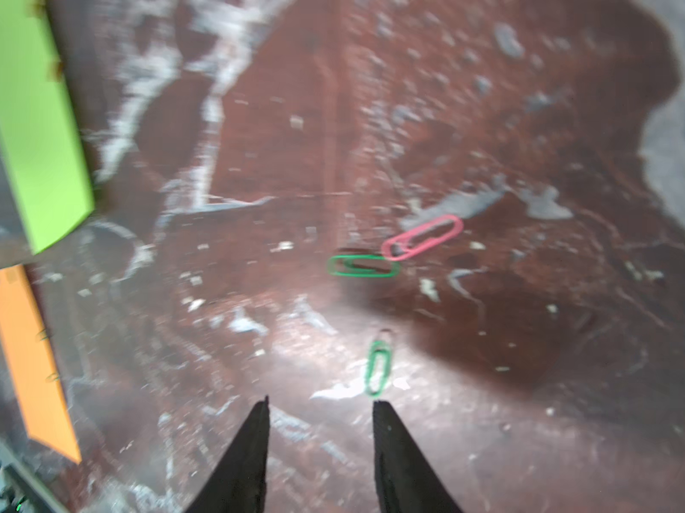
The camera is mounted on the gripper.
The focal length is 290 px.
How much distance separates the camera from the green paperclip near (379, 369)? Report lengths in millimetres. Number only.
126
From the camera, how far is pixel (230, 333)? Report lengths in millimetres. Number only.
161
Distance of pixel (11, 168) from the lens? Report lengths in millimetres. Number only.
248
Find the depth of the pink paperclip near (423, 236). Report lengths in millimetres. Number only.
109
